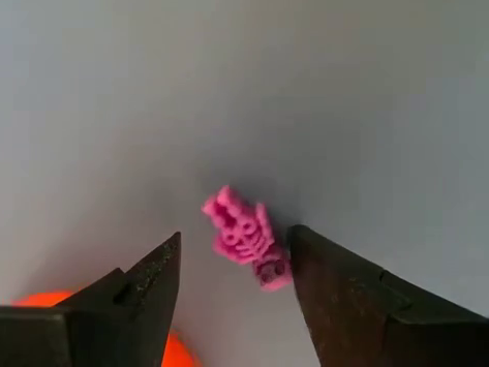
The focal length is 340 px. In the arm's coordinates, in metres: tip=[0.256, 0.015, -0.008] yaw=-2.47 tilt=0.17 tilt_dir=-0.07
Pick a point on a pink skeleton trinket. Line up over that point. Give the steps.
Pink skeleton trinket: pixel (245, 240)
Spot straight below the gripper: (228, 243)
Error right in the picture ≈ 0.005 m
Error up in the picture ≈ 0.003 m
Picture right, in the arm's axes = (cos(yaw), sin(yaw)) = (cos(-2.47), sin(-2.47)) = (-0.783, -0.622)
Picture up, in the arm's axes = (-sin(yaw), cos(yaw)) = (0.622, -0.783)
Move = error right × picture right + error up × picture up = 0.005 × (-0.783, -0.622) + 0.003 × (0.622, -0.783) = (-0.002, -0.005) m
Target = tip + move = (0.256, 0.015) + (-0.002, -0.005) = (0.254, 0.010) m
Length of the move = √((-0.002)² + (-0.005)²) = 0.005 m
Lined up to begin with (within 0.02 m)? 0.005 < 0.02, so yes
